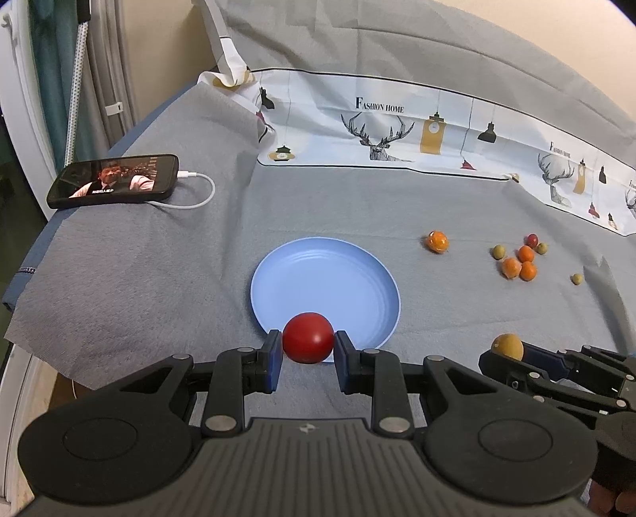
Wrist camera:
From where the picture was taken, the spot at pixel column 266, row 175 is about 23in away.
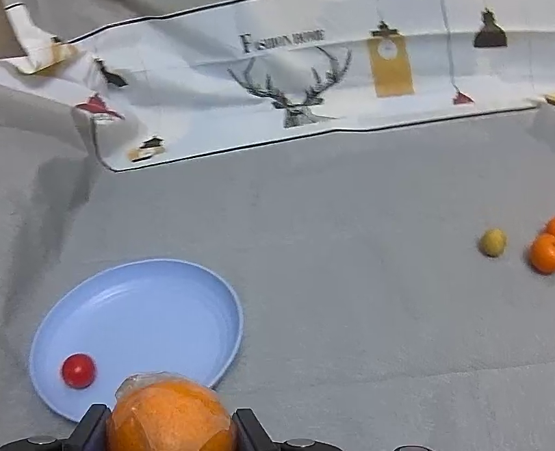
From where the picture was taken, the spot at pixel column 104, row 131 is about 28in away.
